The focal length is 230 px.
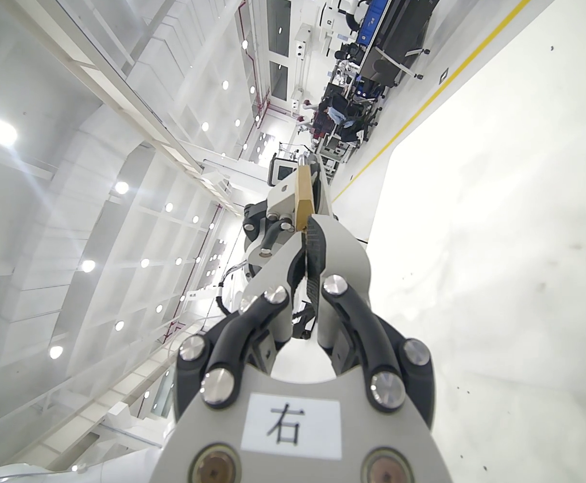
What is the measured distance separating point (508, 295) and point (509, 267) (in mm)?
26

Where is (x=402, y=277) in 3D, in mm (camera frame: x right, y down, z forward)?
(189, 61, 395)

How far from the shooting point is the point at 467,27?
5.540ft

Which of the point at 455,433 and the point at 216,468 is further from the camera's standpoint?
the point at 455,433

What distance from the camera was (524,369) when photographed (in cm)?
17.1

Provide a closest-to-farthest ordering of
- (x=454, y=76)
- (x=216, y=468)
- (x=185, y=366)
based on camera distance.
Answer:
(x=216, y=468) → (x=185, y=366) → (x=454, y=76)

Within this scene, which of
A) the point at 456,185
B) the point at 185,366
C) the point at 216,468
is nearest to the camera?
the point at 216,468

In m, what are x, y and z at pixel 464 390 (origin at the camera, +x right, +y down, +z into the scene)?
(0.169, 0.147, 0.221)

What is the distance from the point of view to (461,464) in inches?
7.73

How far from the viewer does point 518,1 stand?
44.68 inches

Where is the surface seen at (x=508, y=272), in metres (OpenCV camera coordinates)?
(0.204, 0.030, 0.210)

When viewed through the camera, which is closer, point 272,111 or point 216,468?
point 216,468

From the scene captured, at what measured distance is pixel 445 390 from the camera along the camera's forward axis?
24.3 centimetres

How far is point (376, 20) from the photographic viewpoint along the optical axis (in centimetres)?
214.5

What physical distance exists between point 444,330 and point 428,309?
0.041 meters

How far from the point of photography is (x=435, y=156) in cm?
39.5

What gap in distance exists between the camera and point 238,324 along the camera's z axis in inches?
2.96

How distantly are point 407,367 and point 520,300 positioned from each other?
8.18 inches

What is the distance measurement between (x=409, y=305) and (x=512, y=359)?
0.558 feet

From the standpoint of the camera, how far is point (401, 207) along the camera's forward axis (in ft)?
1.542

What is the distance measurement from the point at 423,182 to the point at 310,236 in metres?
0.385

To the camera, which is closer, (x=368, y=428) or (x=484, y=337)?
(x=368, y=428)

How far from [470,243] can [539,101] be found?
166 mm
